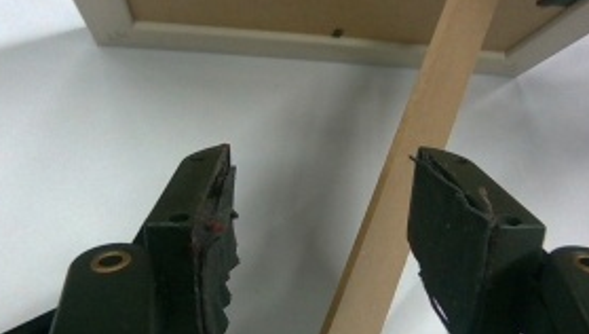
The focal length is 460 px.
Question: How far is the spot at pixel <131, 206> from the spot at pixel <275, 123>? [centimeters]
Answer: 8.3 centimeters or so.

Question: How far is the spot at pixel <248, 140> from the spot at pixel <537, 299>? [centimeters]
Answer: 16.9 centimeters or so.

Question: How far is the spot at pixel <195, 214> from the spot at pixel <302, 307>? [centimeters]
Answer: 11.7 centimeters or so.

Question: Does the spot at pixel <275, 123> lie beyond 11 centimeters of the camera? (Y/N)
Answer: Y

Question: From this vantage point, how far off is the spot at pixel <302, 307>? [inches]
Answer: Roughly 7.1 inches.

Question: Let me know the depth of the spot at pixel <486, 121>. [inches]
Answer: Close to 10.3 inches.

